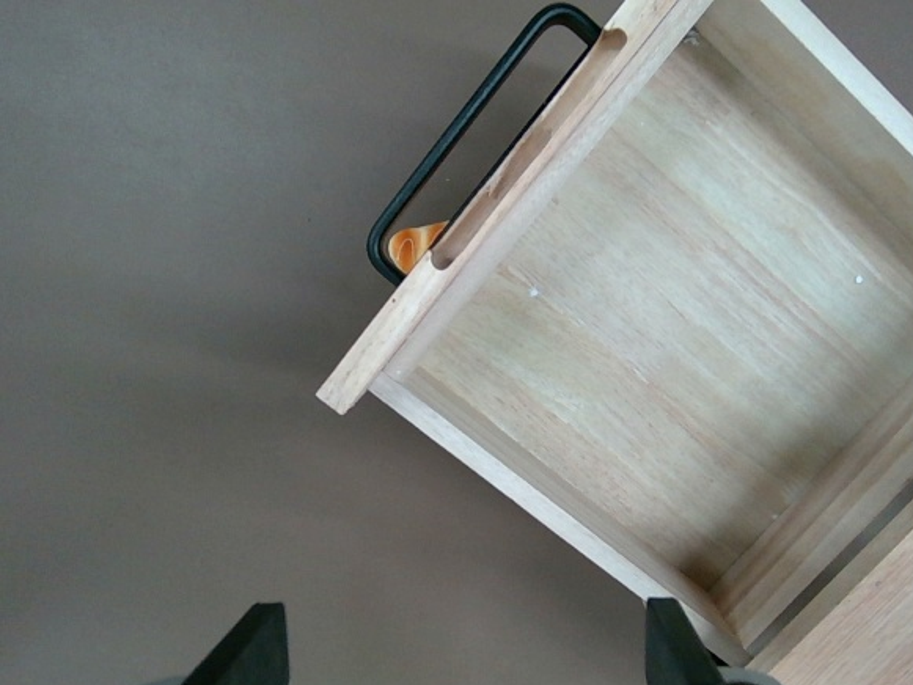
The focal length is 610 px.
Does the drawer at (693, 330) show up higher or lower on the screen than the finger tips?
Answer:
higher
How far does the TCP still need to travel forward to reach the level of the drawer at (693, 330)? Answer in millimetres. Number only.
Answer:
243
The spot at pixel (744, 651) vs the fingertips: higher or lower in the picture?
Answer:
lower
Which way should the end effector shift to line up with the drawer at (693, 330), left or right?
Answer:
right
